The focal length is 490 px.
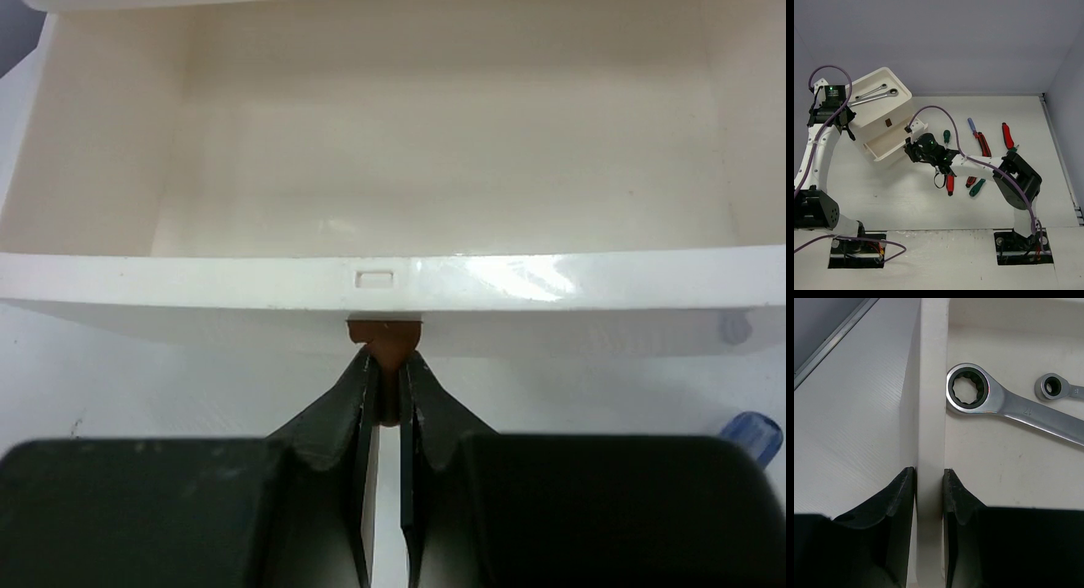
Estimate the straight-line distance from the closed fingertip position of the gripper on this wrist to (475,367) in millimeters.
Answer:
111

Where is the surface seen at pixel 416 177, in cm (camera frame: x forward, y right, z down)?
(20.5, 1.2, -4.8)

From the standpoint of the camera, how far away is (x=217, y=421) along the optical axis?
26.4 cm

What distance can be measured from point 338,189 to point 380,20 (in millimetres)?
86

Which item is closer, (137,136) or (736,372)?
(137,136)

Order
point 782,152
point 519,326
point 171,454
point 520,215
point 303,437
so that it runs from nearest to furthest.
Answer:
point 171,454, point 303,437, point 519,326, point 782,152, point 520,215

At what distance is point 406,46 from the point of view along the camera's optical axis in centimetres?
21.9

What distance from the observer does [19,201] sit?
0.152 m

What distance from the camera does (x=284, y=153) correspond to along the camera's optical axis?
216 millimetres

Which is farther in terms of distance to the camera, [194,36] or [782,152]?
[194,36]

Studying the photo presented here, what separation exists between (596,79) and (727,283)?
0.131 meters

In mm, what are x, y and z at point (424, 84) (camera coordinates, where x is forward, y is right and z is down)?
(214, 16, -92)

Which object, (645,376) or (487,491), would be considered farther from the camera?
(645,376)

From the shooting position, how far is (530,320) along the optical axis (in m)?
0.119

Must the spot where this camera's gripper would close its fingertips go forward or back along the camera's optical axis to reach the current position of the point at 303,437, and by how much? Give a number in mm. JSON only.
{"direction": "back", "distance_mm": 70}

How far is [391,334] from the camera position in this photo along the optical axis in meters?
0.130

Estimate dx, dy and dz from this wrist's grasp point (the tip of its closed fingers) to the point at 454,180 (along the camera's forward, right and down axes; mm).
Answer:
(53, 28, -67)

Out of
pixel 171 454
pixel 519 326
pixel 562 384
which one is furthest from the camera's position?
pixel 562 384

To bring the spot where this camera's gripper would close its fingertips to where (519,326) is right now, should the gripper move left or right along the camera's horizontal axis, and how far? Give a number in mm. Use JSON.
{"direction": "right", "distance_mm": 35}

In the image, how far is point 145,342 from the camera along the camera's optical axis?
0.938 ft

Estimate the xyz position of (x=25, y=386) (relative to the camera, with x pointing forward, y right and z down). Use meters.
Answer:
(0.290, -0.221, 0.058)

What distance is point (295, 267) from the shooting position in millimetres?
118

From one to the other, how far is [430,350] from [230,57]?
0.172 metres

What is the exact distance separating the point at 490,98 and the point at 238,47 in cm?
12.2

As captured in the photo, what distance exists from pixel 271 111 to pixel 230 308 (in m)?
0.137

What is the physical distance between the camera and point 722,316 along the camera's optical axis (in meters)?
0.113

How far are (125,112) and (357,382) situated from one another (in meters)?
0.164
